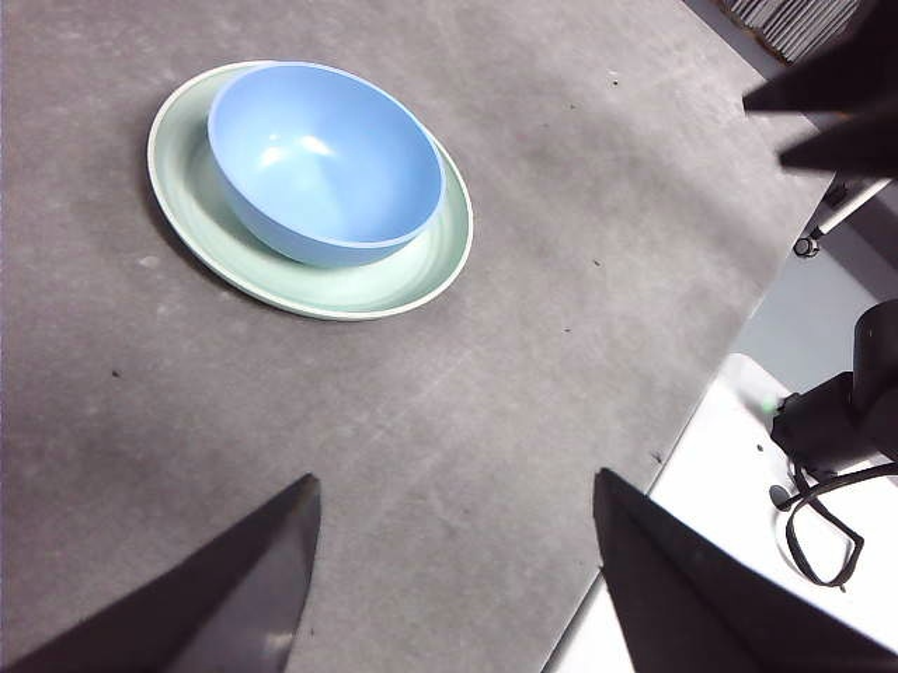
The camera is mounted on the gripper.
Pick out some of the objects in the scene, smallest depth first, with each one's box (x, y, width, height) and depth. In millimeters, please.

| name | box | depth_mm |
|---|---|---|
| light green plate | [147, 62, 326, 258] | 375 |
| blue bowl | [208, 63, 237, 203] | 435 |

